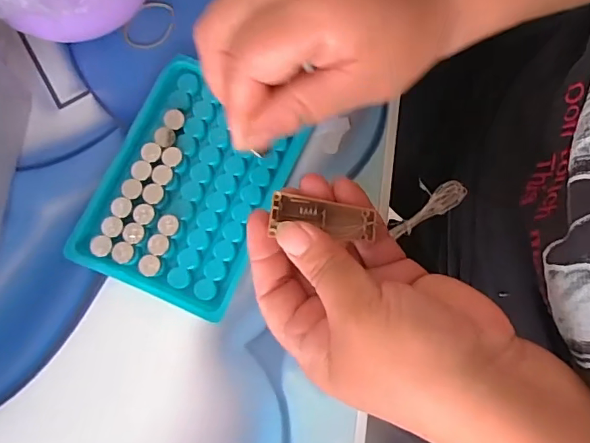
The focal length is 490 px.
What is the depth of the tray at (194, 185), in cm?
27.5
